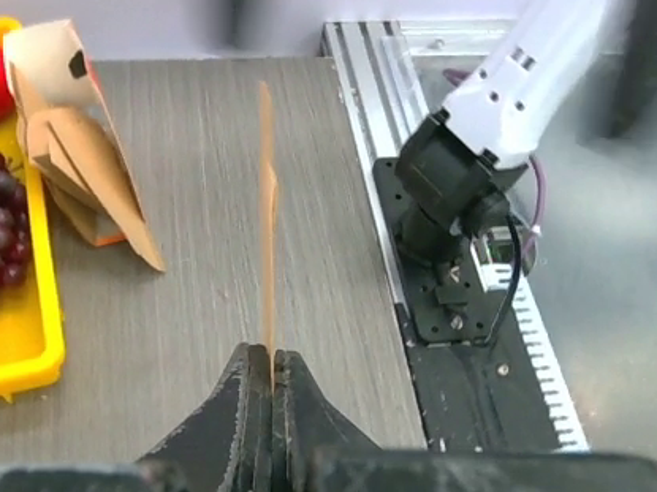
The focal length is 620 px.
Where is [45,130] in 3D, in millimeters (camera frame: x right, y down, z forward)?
(-216, -88, 464)

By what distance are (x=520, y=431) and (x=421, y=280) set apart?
14.8cm

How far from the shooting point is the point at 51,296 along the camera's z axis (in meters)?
0.43

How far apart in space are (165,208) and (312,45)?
0.30m

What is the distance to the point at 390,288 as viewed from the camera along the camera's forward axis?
0.56 meters

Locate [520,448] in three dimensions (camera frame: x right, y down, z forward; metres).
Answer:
(0.150, 0.160, 0.490)

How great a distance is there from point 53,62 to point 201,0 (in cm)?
22.1

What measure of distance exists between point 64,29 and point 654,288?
56.8cm

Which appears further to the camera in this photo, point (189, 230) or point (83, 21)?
point (83, 21)

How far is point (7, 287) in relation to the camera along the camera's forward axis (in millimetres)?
490

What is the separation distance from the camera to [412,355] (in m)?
0.52

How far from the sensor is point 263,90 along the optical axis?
0.65 meters

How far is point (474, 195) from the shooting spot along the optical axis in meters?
0.46

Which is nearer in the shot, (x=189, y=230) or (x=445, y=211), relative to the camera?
(x=445, y=211)

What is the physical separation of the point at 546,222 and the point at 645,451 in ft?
0.74

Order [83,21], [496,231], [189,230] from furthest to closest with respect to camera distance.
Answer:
1. [83,21]
2. [496,231]
3. [189,230]

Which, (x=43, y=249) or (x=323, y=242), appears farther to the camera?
(x=323, y=242)

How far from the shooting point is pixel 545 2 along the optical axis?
40.0 centimetres

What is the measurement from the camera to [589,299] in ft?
1.90

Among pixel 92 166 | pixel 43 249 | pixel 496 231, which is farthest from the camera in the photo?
pixel 496 231

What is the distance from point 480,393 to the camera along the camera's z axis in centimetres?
51.2

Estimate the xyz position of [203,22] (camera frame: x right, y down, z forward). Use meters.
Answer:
(-0.138, -0.243, 0.686)

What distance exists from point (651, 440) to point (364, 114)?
404 millimetres
